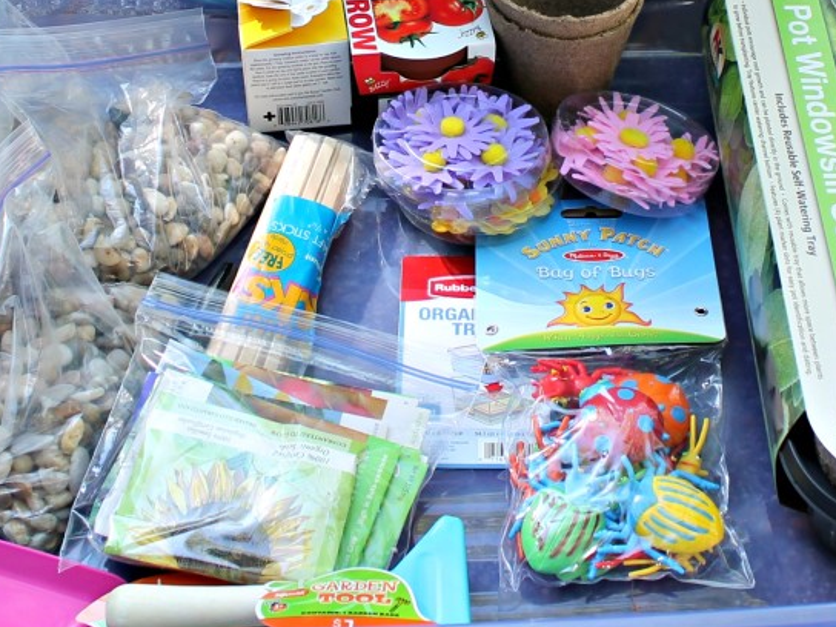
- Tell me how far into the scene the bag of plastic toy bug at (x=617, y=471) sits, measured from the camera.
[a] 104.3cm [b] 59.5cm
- [a] 104.3cm
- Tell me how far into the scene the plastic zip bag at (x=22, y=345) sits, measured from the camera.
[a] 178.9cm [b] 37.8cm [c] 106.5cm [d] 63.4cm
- [c] 106.5cm
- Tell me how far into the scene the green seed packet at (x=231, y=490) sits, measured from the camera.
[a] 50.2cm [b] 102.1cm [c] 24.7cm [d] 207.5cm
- [b] 102.1cm
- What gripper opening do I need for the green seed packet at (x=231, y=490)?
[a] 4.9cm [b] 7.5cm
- [b] 7.5cm
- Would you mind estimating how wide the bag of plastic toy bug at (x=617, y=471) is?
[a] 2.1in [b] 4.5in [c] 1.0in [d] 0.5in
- [b] 4.5in
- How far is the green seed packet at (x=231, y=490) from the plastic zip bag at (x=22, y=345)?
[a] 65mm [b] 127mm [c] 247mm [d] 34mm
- [b] 127mm
